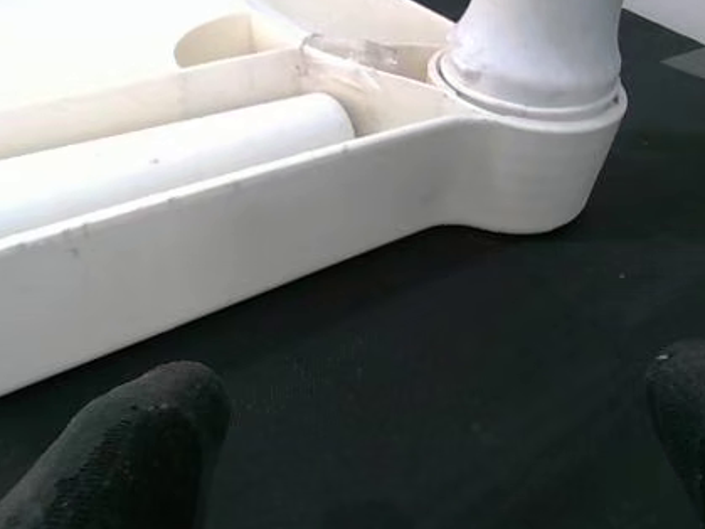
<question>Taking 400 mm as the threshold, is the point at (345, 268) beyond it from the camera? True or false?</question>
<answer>false</answer>
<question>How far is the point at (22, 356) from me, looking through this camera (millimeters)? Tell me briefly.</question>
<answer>The depth of the point at (22, 356) is 162 mm.</answer>
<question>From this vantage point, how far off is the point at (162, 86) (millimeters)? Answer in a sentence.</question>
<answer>The distance between the camera and the point at (162, 86) comes out to 222 mm.</answer>
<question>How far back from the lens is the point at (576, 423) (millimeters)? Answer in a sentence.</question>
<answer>From the lens, the point at (576, 423) is about 184 mm away.</answer>
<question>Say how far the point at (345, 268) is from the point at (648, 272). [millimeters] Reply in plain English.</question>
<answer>Straight-line distance, the point at (345, 268) to the point at (648, 272): 107 mm.</answer>
